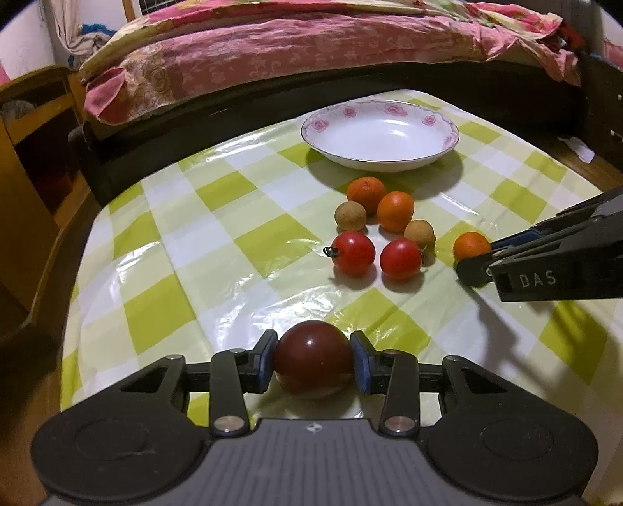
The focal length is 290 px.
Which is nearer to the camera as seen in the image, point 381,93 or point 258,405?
point 258,405

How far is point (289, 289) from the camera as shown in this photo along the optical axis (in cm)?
19.8

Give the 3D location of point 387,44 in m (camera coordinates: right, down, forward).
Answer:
(0.130, -0.391, 0.376)

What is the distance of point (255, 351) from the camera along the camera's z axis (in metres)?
0.114

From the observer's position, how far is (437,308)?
174 mm

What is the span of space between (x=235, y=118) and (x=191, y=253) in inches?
9.26

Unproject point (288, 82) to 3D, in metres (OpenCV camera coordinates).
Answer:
(-0.035, -0.279, 0.365)

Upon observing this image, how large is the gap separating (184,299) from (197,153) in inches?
9.42

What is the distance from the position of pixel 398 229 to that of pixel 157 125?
352mm

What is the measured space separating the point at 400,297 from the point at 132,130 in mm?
398

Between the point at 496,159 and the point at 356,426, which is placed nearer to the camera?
the point at 356,426

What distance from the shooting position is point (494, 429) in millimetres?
50

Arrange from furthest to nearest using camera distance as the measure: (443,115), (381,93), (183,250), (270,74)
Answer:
(381,93) > (270,74) > (443,115) > (183,250)

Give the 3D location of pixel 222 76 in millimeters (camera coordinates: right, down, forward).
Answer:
(-123, -267, 320)

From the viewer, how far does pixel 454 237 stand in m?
0.213

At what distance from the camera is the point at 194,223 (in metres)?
0.260

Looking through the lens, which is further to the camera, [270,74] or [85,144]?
[270,74]

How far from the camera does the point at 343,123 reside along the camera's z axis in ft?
1.128

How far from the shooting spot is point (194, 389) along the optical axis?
0.309 feet

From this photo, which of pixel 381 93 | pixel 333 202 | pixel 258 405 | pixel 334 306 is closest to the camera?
pixel 258 405

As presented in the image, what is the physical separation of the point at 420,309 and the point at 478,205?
135 mm

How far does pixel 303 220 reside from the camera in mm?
246
